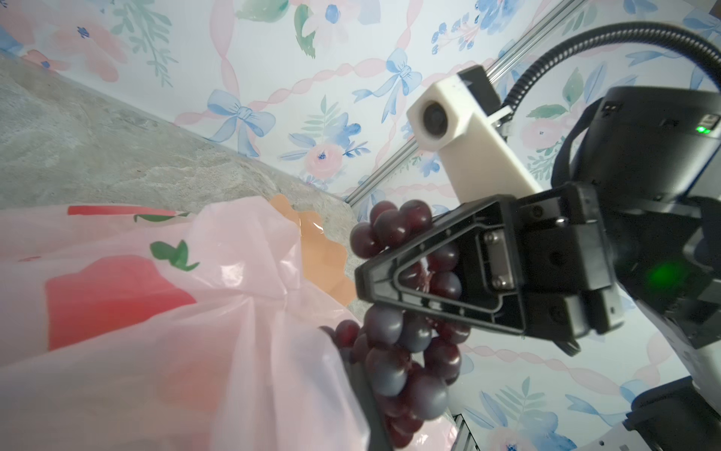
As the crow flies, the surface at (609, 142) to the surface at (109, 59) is 0.605 metres.
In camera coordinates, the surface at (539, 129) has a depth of 0.695 metres.
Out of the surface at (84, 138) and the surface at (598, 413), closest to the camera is the surface at (84, 138).
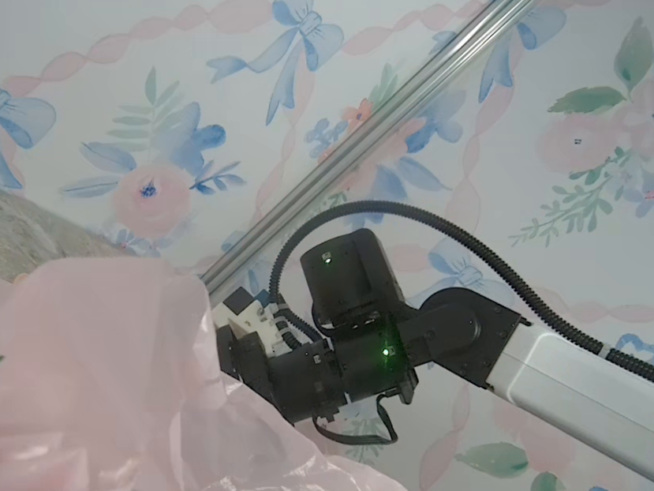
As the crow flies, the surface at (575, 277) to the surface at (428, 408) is 0.258 metres.
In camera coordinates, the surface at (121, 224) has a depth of 0.784 metres.
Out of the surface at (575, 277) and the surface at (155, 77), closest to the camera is the surface at (155, 77).
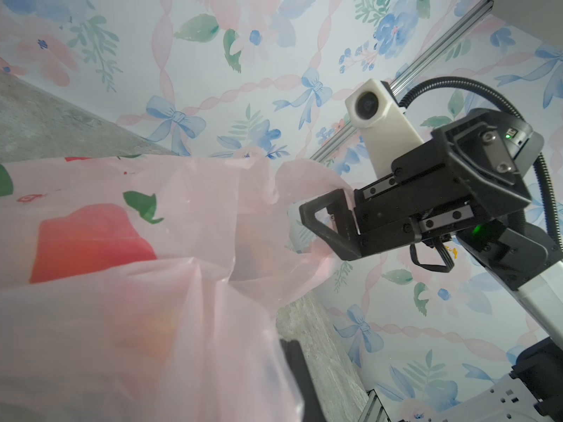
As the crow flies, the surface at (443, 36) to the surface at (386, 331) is 0.927 metres.
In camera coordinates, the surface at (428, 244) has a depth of 0.194 metres.
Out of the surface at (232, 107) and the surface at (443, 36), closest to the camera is the surface at (232, 107).
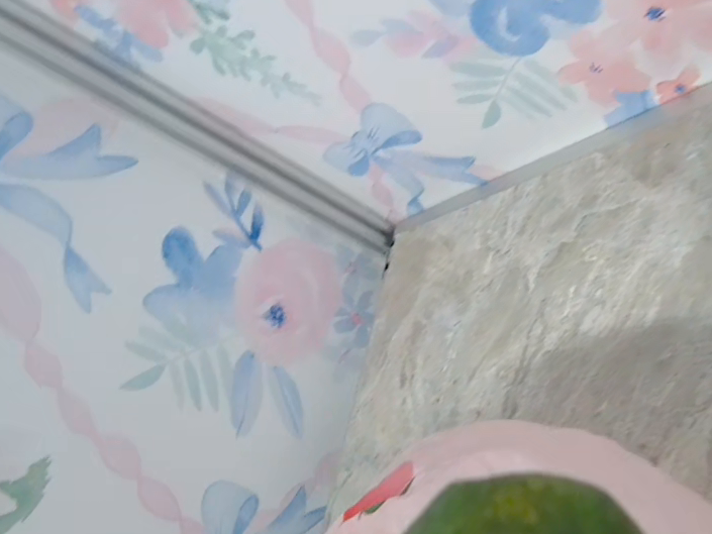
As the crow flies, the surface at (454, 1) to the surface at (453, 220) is 0.232 metres.
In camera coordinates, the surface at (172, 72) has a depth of 0.750 metres.
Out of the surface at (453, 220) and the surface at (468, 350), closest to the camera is the surface at (468, 350).
